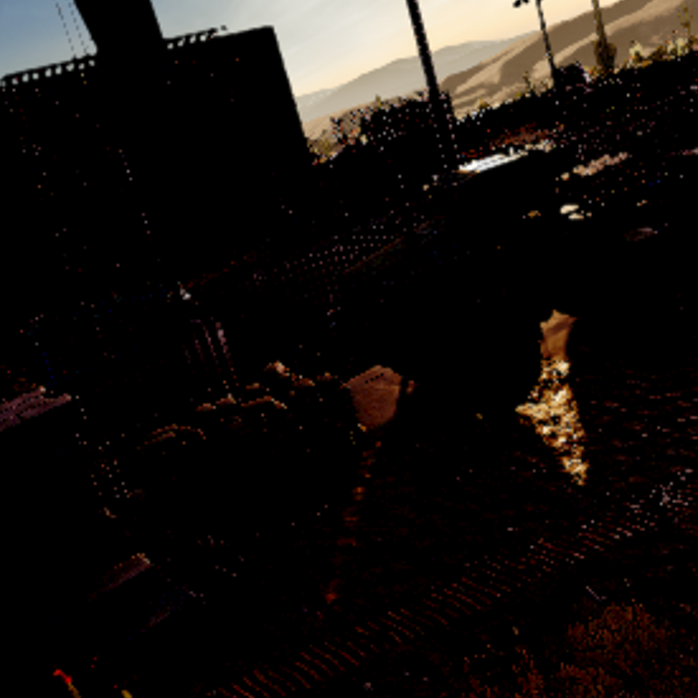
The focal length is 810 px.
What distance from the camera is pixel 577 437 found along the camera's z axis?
13.6 m

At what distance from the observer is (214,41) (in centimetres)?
4346

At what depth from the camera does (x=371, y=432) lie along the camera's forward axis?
52.5 feet

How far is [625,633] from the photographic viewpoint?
8.79m

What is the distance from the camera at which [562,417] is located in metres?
14.4

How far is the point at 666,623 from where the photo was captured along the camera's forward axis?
877cm

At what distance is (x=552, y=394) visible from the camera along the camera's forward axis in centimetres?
1547

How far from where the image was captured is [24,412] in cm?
1268

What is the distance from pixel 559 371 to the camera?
16.4 meters
